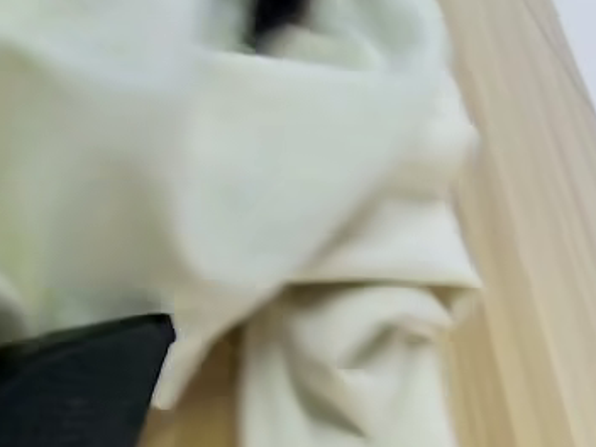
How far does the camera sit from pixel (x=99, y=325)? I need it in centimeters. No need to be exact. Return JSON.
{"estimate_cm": 9}
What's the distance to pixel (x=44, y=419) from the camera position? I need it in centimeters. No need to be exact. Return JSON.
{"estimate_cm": 7}
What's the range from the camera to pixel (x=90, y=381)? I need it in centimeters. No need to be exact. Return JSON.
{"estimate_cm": 8}
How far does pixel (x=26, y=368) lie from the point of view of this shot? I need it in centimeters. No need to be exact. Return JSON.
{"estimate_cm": 7}
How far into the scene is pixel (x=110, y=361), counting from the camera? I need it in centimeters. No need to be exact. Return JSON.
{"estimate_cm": 8}
